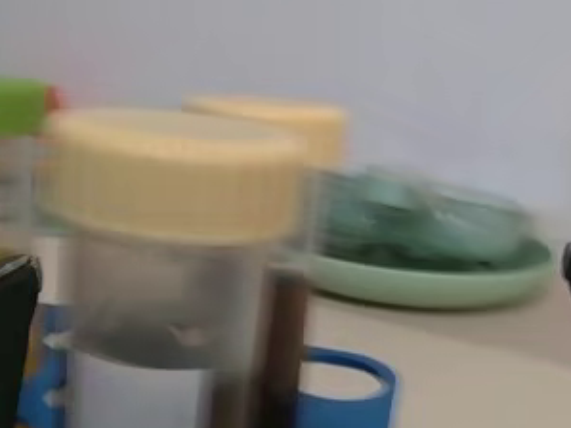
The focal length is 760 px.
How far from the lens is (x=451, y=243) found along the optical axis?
17.22 inches

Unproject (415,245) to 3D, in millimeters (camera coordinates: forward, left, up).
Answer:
(436, -73, -18)

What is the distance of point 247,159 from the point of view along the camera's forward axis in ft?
0.278

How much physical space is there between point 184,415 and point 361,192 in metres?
0.360

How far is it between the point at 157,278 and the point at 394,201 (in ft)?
1.109

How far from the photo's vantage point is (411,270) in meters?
0.417

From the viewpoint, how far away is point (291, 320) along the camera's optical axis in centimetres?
15.6

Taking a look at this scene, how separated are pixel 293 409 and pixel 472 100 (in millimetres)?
433

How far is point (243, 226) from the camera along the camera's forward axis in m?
0.088

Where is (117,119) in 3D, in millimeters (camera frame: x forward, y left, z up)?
(94, 21, 12)

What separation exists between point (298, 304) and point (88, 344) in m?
0.070

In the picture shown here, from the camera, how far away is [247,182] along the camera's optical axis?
86 millimetres

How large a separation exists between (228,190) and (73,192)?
0.73 inches

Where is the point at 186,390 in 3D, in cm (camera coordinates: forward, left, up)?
(9.2, 1.2, -2.2)

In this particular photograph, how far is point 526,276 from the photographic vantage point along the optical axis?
43.5 centimetres

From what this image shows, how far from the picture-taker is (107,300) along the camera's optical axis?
0.089 metres

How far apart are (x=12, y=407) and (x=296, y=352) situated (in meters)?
0.081

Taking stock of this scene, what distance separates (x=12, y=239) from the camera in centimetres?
17.1
